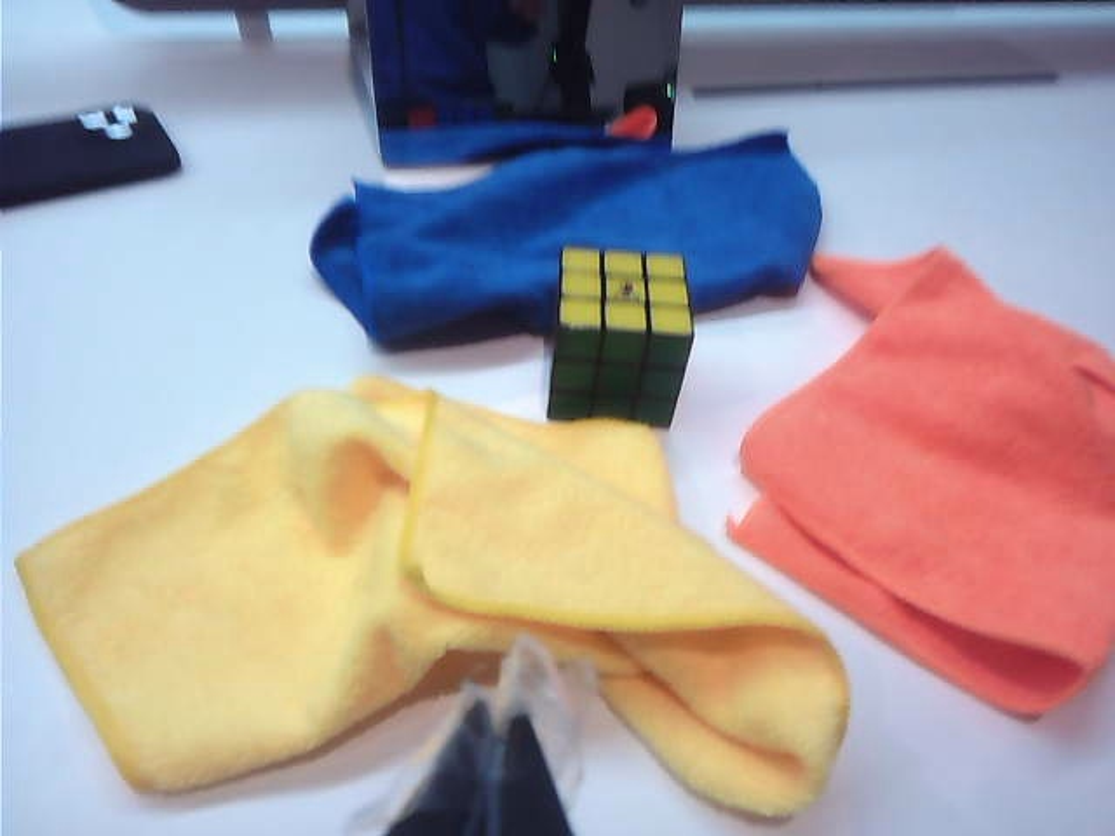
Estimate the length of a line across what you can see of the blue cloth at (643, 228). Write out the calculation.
True size ≈ 29.5 cm
Opposite edges: (320, 271), (819, 205)
Apparent size = √((819 - 320)² + (271 - 205)²) = 503 px
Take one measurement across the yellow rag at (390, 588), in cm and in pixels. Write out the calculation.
True size ≈ 25.3 cm
Opposite edges: (21, 574), (785, 605)
Apparent size = √((785 - 21)² + (605 - 574)²) = 765 px
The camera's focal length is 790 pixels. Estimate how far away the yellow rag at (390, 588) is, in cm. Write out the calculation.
Depth = focal length × true size / apparent size = 790 × 25.3 / 765 = 26.1 cm
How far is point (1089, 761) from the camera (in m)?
0.266
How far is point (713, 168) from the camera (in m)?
0.517
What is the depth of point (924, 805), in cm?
25.2
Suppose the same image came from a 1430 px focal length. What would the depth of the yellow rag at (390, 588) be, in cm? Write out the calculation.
Depth = focal length × true size / apparent size = 1430 × 25.3 / 765 = 47.3 cm
